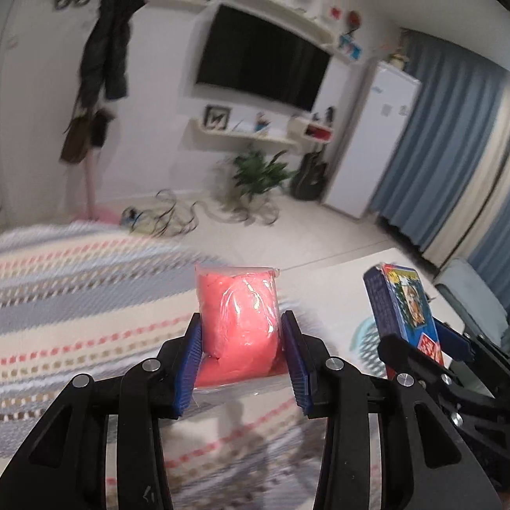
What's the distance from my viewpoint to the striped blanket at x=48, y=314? 172 mm
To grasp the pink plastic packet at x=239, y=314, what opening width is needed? 36 mm
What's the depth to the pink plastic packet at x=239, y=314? 109 mm
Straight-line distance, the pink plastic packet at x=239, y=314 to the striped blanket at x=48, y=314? 199 mm
